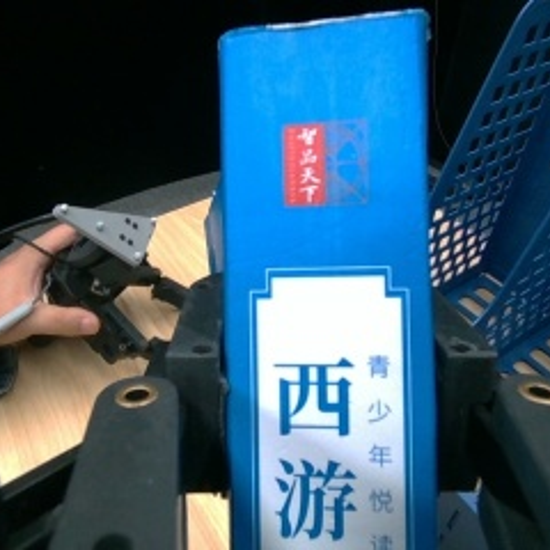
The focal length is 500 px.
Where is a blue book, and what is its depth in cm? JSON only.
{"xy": [317, 216], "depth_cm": 7.6}
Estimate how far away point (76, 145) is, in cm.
132.7
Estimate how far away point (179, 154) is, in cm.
151.6
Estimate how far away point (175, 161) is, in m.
1.52
